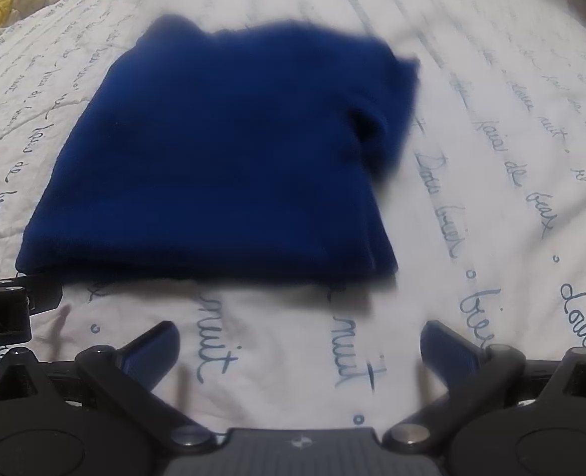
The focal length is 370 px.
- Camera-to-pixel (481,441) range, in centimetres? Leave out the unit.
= 5.0
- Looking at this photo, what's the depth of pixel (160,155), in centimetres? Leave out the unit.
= 20.2
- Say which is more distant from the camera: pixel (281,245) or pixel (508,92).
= pixel (508,92)
